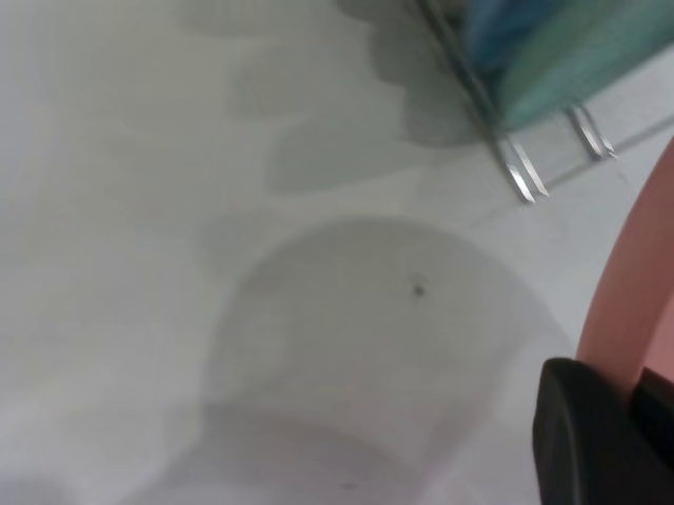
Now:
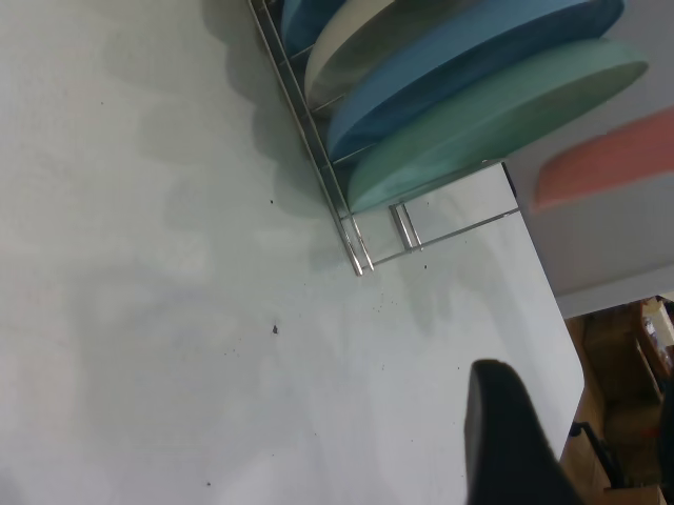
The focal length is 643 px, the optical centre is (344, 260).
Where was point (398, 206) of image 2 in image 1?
[575, 108]
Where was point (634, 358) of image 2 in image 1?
out of view
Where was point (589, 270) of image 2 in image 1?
out of view
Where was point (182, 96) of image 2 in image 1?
[279, 34]
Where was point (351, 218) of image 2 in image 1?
[508, 135]
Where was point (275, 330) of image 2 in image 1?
[422, 290]
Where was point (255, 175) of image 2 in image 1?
[379, 109]
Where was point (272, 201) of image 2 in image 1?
[404, 136]
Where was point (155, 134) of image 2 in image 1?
[250, 86]
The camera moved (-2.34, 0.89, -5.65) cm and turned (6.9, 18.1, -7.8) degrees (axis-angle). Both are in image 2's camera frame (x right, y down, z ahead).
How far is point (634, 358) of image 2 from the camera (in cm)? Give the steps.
In image 1: out of view, so can't triangulate
Depth ≈ 366.2 cm
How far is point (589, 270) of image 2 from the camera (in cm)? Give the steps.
In image 1: out of view, so can't triangulate
Depth ≈ 139.6 cm
